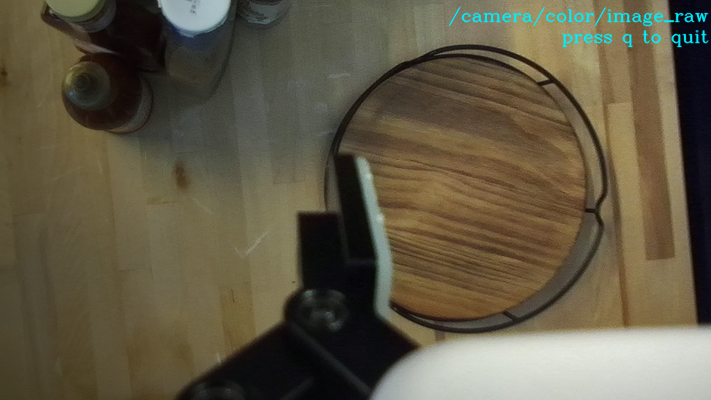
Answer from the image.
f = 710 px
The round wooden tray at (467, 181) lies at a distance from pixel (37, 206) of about 372 mm.
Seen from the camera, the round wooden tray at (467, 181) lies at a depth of 622 mm.
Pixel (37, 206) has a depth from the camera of 579 mm.
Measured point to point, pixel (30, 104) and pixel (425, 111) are 340 mm apart.
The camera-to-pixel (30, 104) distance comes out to 574 mm.
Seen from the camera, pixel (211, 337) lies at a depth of 613 mm.
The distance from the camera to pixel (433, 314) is 620 mm.
